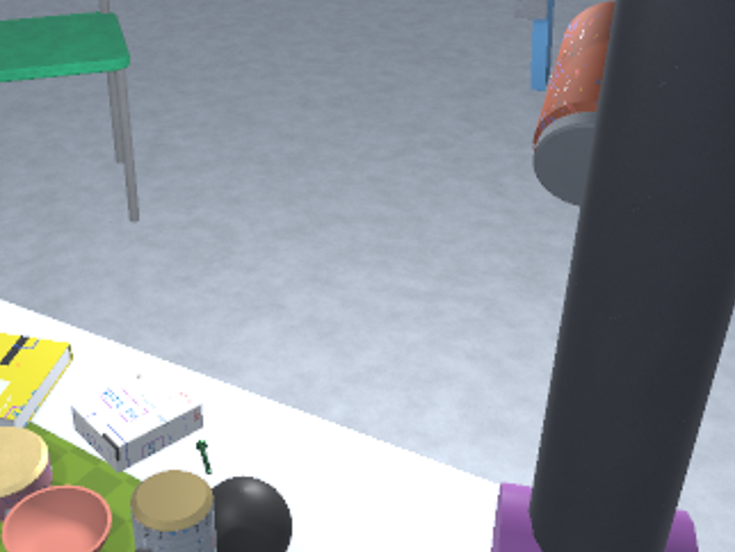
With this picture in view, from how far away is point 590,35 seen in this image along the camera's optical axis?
2.329 ft

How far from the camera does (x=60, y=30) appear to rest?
251.6 cm

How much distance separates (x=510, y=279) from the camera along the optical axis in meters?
2.413

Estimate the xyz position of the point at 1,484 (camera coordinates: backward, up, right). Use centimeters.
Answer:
(-75.1, -16.6, -29.0)

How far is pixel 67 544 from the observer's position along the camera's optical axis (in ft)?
2.443

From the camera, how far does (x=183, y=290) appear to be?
2312 millimetres

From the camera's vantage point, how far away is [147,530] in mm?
602

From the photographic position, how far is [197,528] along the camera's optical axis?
0.608m

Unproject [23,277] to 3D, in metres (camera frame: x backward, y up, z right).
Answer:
(-2.334, -0.004, -0.847)

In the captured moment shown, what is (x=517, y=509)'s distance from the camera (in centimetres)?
54.7

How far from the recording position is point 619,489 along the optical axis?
0.481 metres
